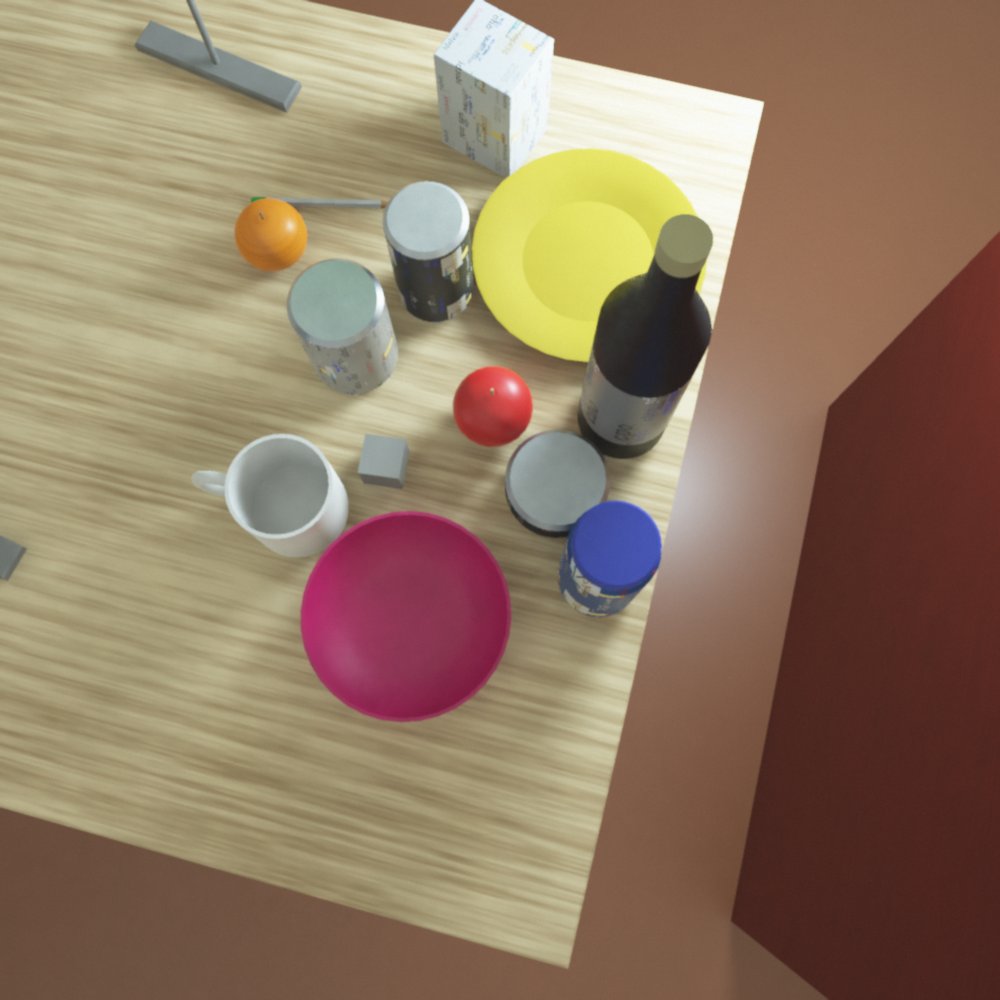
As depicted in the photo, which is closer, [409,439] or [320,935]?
[409,439]

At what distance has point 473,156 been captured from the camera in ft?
2.87

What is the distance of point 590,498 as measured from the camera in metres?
0.77

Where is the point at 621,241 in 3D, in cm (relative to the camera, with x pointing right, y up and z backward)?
(10.8, 23.0, -85.7)

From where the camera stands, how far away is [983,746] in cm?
76.5

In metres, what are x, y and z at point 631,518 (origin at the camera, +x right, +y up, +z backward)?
(0.089, -0.013, -0.653)

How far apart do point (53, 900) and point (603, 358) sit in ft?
3.94

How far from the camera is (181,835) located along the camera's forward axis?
742 millimetres

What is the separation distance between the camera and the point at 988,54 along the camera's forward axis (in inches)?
66.58

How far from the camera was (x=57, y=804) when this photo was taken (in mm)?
747

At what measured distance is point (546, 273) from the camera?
85.0 centimetres

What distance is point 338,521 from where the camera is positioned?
77.4 cm

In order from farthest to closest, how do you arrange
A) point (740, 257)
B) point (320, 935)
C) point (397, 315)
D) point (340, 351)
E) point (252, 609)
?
point (740, 257)
point (320, 935)
point (397, 315)
point (252, 609)
point (340, 351)

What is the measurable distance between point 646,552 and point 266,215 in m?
0.43

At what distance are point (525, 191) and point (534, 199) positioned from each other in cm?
1.1

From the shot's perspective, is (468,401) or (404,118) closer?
(468,401)

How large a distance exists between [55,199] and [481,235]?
1.283 ft

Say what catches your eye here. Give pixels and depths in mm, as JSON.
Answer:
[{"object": "bowl", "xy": [405, 616], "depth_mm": 777}]
